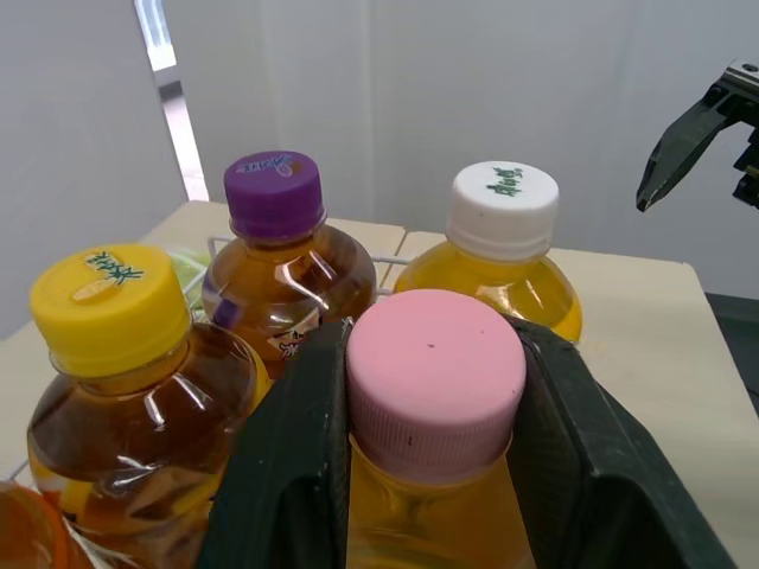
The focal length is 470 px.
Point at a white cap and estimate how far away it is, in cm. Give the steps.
Position in the image: (504, 206)
Opposite edges: (452, 203), (554, 219)
Size in the image = sqrt((554 - 452)^2 + (219 - 203)^2) = 103 px
Real size ≈ 2.7 cm
Distance = focal length * real size / size in the image = 470 * 2.7 / 103 = 12.3 cm
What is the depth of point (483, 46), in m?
0.797
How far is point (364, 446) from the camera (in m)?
0.084
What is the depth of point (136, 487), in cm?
11.2
